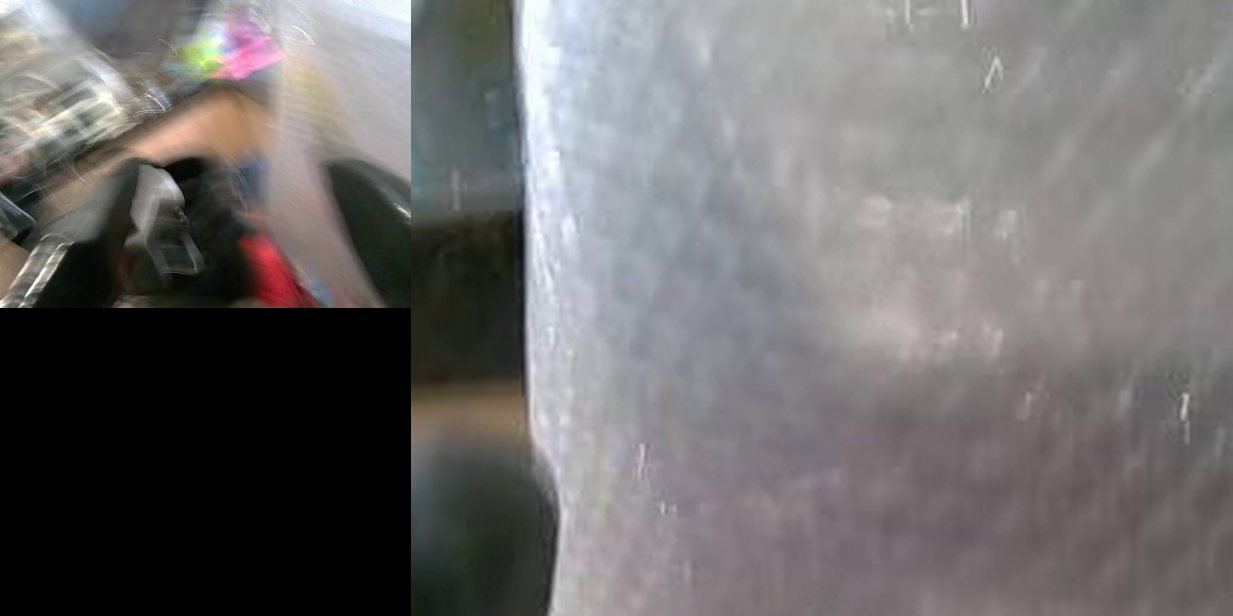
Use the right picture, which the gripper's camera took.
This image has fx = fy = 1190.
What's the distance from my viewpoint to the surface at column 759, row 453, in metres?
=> 0.164 m
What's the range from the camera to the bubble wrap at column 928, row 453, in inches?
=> 6.0 in
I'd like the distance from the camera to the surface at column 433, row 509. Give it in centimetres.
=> 7.9 cm
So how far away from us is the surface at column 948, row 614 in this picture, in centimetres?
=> 16.6 cm
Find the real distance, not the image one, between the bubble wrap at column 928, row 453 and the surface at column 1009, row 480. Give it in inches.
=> 0.4 in
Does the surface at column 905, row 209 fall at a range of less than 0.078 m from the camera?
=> No
